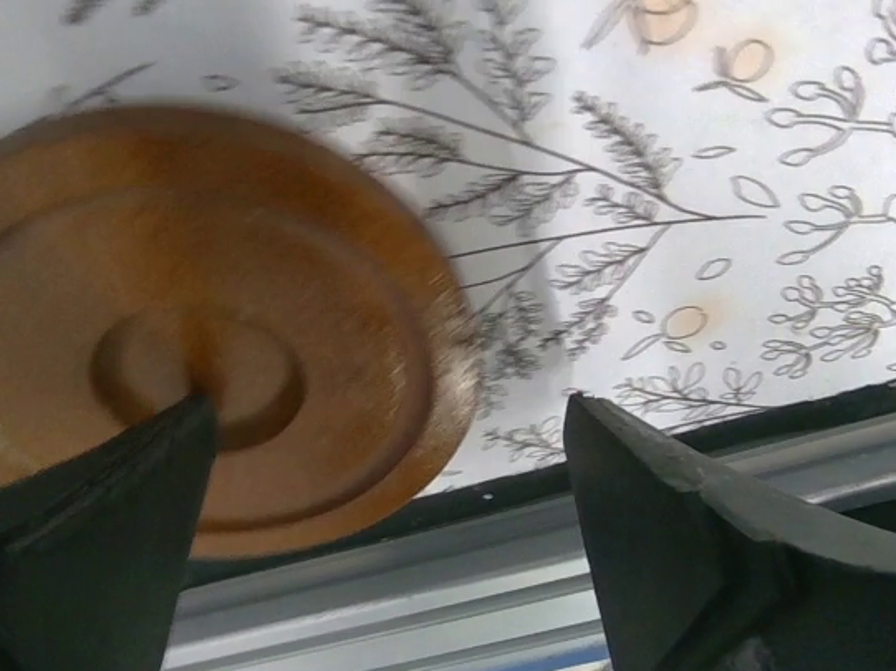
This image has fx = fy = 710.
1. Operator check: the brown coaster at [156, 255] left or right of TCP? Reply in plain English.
To center on the brown coaster at [156, 255], the arm must translate left.
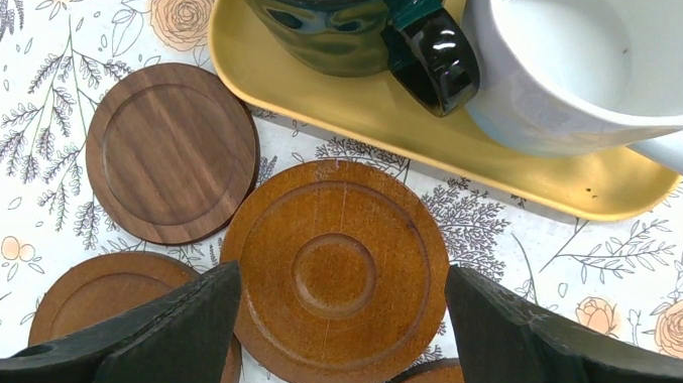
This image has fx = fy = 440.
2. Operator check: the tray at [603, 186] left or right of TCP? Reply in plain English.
To center on the tray at [603, 186], the arm must translate right.
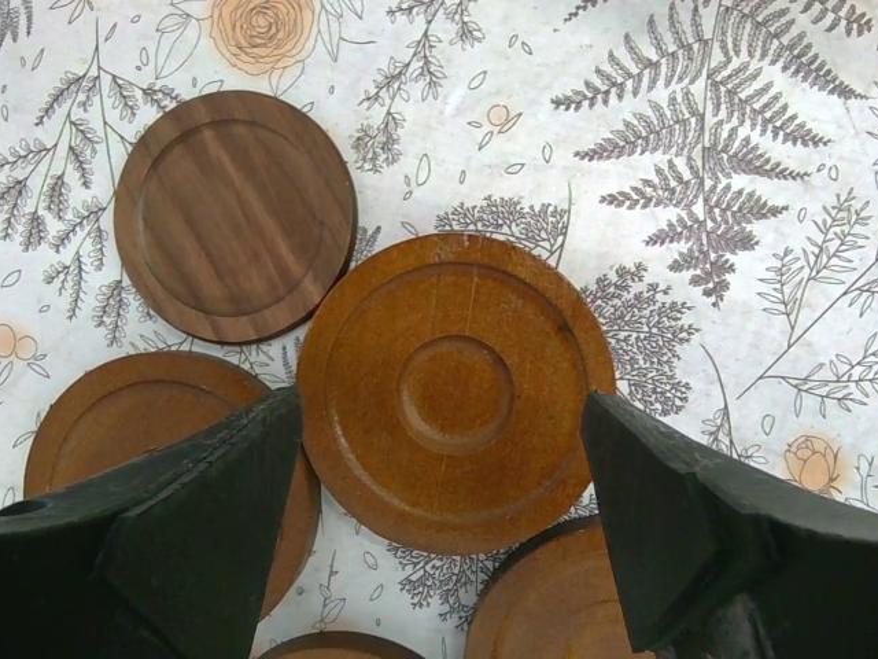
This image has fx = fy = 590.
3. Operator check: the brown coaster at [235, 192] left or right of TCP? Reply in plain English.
To center on the brown coaster at [235, 192], the arm must translate left.
